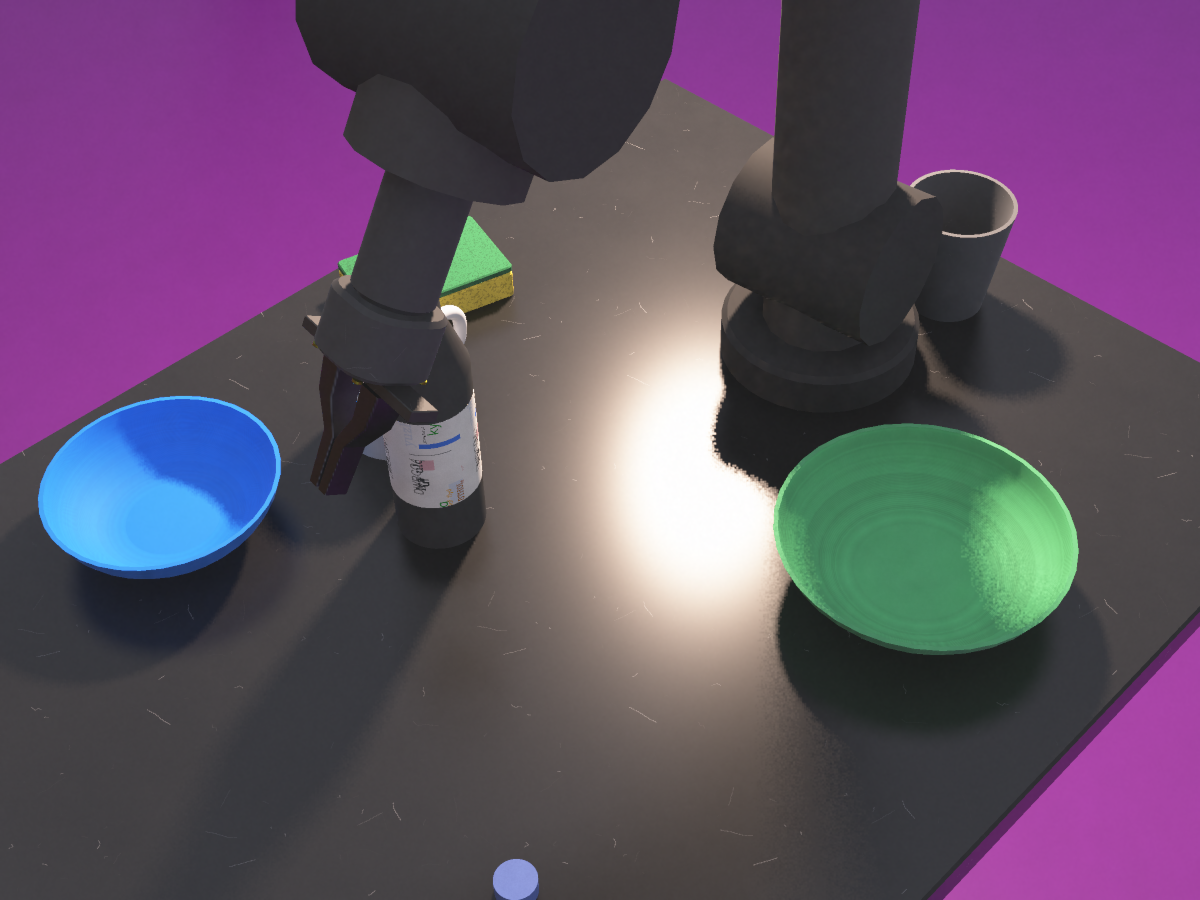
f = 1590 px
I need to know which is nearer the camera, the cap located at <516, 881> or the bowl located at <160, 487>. the cap
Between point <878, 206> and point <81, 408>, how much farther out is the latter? 138.7 centimetres
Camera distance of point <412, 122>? 64.6 centimetres
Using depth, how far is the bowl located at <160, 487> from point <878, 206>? 51.9 centimetres
